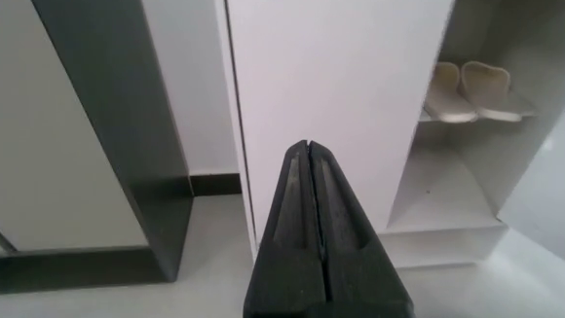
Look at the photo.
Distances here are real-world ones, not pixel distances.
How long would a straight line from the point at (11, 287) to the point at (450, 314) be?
Approx. 0.836 metres.
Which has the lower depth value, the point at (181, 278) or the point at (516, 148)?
The point at (516, 148).
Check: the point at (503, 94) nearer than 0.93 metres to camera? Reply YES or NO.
YES.
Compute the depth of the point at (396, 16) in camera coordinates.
Approx. 0.329 metres.
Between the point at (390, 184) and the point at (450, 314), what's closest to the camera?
The point at (390, 184).
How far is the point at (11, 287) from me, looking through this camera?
Approx. 0.613 metres.
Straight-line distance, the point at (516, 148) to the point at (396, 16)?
Approx. 0.355 metres.
